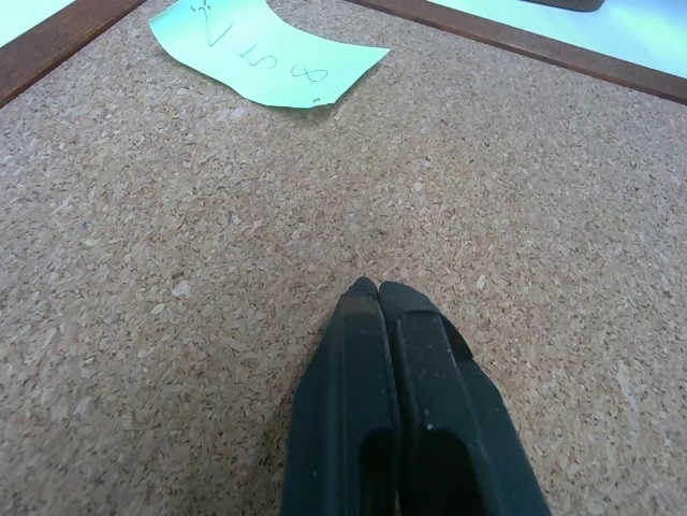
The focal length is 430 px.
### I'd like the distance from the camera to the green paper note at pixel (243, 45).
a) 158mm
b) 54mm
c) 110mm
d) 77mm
a)

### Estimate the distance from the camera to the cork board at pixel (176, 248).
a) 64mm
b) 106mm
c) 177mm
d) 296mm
b)

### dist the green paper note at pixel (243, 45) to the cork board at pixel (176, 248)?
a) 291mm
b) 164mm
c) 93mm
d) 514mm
c)

